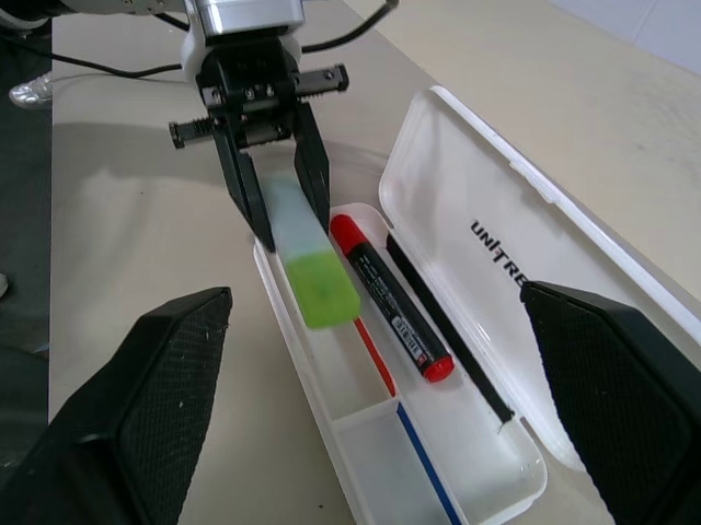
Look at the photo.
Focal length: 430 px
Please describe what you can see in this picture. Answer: Between two dark gripper jaws at the edges, another robot gripper holds a pale and green block over an open white case containing a black marker with red ends, all on a light tabletop.
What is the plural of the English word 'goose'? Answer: Geese
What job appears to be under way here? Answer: Packing or unpacking a stationery case
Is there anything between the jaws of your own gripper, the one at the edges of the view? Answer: No, your own jaws are open and not gripping anything.
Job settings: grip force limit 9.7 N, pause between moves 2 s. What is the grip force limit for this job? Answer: 9.7 N
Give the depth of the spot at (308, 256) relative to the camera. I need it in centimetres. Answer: 20.7
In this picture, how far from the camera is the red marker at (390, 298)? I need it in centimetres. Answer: 24.5
